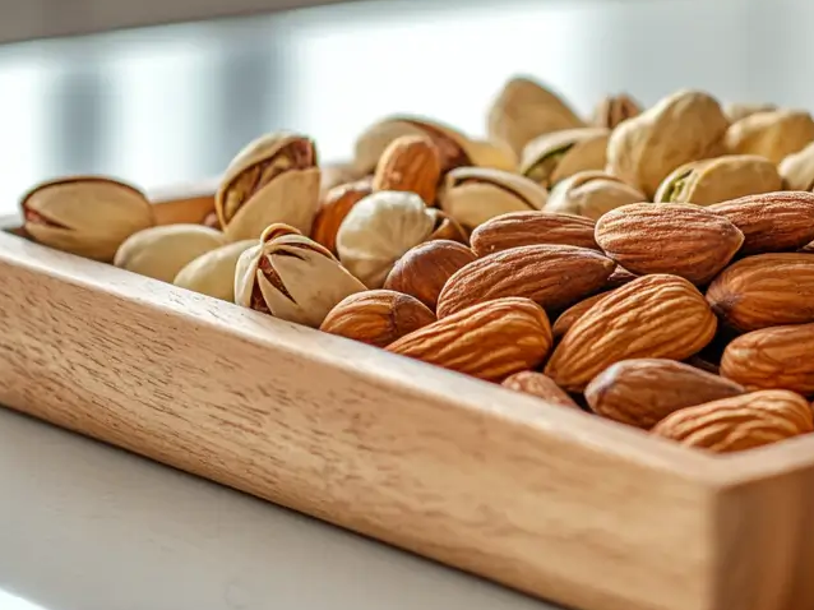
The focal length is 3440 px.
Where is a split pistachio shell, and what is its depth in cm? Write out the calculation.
Position in the image: (86, 216)
Edges: (21, 213), (152, 216)
Span in pixels = √((152 − 21)² + (216 − 213)²) = 131 px
Actual span ≈ 2.1 cm
Distance from the camera = focal length × actual span / span in pixels = 3440 × 2.1 / 131 = 55.1 cm
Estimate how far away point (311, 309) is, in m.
0.49
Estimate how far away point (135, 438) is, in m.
0.50
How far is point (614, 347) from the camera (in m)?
0.47
